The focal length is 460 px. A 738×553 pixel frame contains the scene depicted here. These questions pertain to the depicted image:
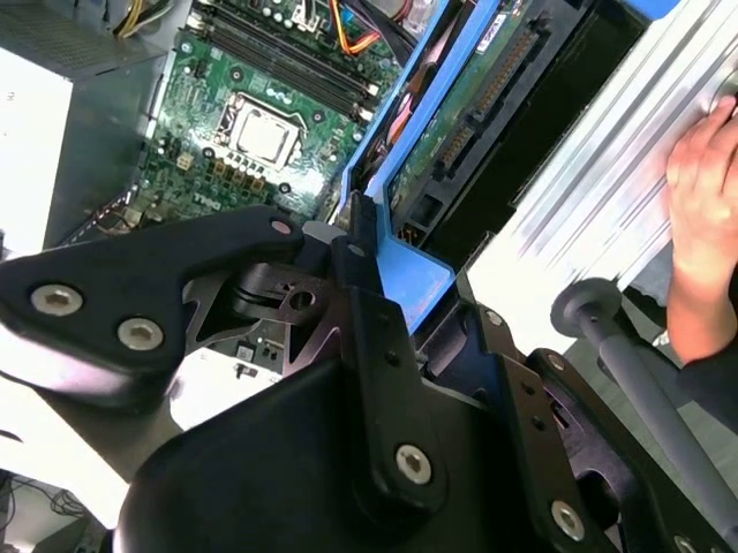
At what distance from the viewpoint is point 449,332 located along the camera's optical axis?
12.7 cm

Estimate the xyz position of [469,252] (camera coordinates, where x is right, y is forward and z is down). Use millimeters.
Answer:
(31, 137, -6)

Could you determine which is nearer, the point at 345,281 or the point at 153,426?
the point at 153,426

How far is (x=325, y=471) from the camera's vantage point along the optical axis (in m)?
0.064

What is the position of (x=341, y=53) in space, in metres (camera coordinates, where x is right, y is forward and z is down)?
(-0.021, 0.366, -0.178)

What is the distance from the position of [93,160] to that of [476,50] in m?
0.303

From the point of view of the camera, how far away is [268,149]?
0.407m

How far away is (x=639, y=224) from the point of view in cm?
48.0

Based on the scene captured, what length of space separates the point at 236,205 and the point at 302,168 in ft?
0.247

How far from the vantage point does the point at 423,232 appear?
13.6 centimetres

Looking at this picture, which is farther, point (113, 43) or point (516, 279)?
point (516, 279)

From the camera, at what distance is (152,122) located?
0.401 m

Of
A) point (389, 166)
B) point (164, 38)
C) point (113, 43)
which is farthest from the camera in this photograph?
point (164, 38)

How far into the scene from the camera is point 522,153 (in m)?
0.123

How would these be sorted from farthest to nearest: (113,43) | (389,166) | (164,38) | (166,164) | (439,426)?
(166,164), (164,38), (113,43), (389,166), (439,426)

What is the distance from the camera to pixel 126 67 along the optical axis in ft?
1.020

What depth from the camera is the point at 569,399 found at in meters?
0.109

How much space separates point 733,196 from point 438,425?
0.449m

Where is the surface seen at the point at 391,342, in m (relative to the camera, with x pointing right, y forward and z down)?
(0.004, 0.085, 0.013)

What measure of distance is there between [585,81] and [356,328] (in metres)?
0.086

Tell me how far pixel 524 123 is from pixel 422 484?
9.5 cm

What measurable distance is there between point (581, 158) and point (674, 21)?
5.06 inches

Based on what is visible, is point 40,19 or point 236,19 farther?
point 236,19
